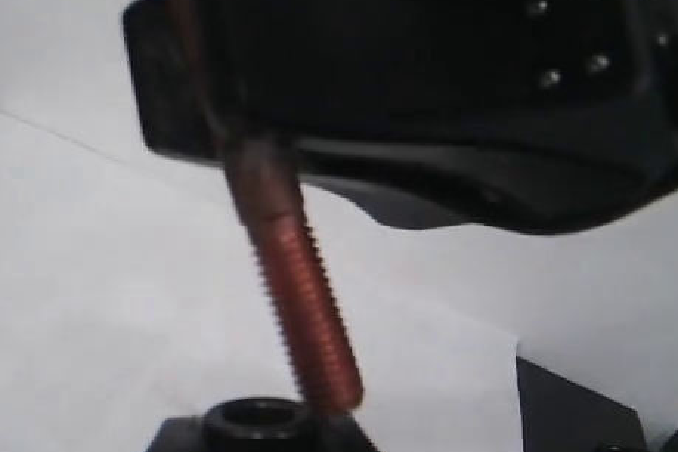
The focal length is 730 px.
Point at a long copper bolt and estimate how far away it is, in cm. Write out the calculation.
Location: (259, 167)
Edges: (251, 139), (335, 413)
Apparent size = sqrt((335 - 251)^2 + (413 - 139)^2) = 287 px
Real size ≈ 4.4 cm
Depth = focal length * real size / apparent size = 730 * 4.4 / 287 = 11.2 cm
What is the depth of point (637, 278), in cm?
55.0
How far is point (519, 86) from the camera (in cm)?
11.0
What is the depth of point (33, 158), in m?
0.638
